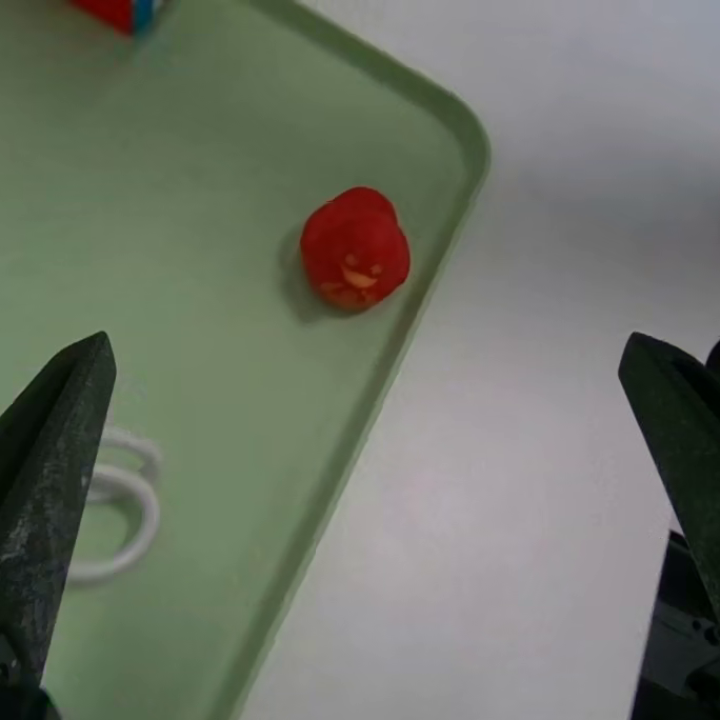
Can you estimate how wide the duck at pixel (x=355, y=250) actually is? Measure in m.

roughly 0.042 metres

